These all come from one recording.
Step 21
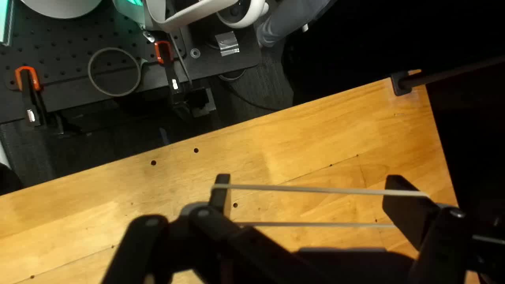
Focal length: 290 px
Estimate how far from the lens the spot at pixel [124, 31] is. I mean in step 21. 538 mm
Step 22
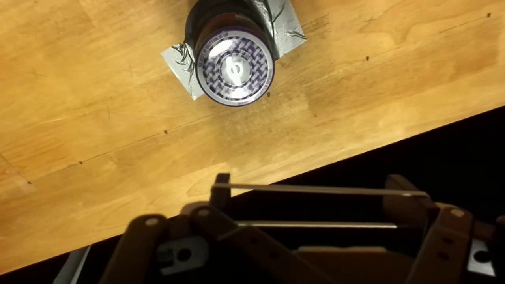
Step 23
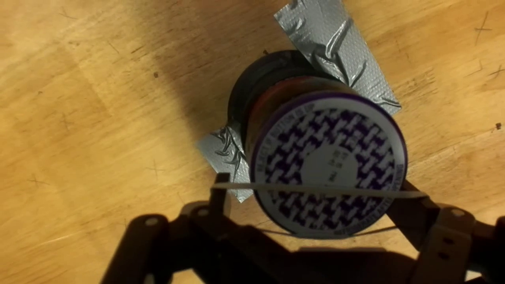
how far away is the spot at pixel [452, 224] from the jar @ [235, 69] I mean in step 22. 184 mm
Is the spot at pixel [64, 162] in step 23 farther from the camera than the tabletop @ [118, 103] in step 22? No
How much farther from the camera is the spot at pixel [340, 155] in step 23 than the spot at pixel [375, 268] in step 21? 30 mm
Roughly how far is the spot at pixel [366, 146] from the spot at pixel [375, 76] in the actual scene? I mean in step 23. 151 mm
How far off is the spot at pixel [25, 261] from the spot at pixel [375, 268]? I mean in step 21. 597 mm
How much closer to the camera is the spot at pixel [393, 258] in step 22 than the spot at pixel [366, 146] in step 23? 25 mm
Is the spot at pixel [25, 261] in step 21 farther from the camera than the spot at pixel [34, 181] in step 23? Yes
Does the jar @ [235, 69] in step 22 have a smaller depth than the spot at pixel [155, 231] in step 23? No
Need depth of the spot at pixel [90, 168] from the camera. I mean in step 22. 431 mm
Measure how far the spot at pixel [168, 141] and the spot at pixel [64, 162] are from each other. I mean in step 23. 99 mm
